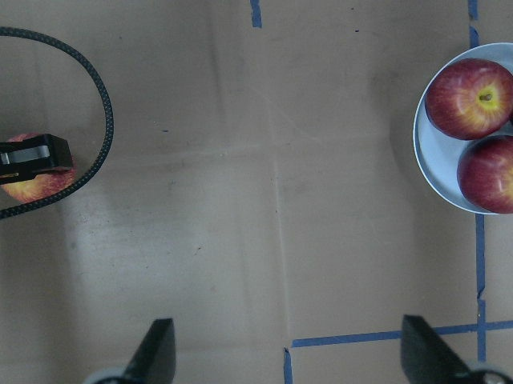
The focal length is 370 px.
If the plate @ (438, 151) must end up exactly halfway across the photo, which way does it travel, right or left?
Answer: left
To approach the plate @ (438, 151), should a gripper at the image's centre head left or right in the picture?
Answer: right
